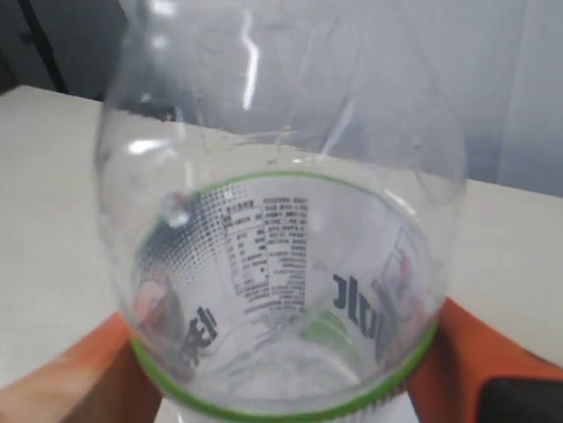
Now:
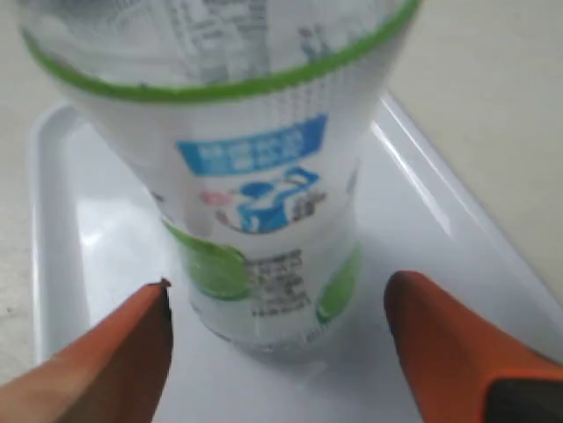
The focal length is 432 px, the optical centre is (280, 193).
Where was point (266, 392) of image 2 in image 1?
out of view
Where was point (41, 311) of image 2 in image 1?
out of view
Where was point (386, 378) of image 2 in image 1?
out of view
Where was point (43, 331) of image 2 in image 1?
out of view
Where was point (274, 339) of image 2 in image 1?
out of view
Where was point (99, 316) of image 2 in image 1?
out of view
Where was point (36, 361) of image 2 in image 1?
out of view
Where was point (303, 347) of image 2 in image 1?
out of view
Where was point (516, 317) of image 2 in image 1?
out of view
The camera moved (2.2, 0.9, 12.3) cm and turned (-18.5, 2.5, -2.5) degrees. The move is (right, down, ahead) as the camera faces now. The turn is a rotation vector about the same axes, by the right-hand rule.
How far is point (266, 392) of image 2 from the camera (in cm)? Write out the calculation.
Match in image 1: out of view, so can't triangulate
Estimated depth ≈ 16.5 cm
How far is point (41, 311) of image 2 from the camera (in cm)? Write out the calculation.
Match in image 1: out of view, so can't triangulate
Estimated depth ≈ 19.0 cm
